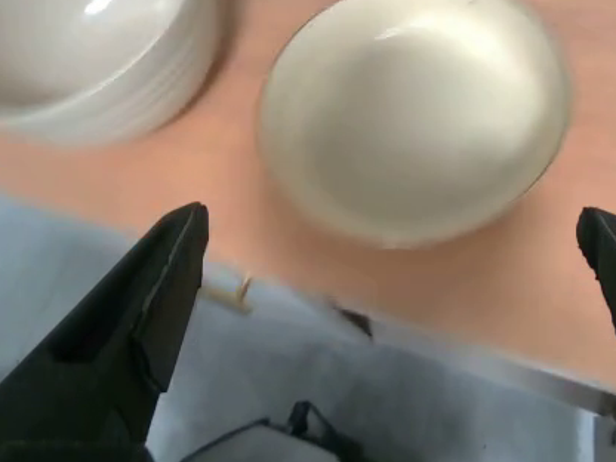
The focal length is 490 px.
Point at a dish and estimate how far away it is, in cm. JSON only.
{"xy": [416, 107], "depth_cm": 25.3}
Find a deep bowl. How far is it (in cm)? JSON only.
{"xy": [58, 40], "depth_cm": 26.8}
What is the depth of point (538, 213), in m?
0.23
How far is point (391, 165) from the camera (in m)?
0.25
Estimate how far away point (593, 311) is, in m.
0.21
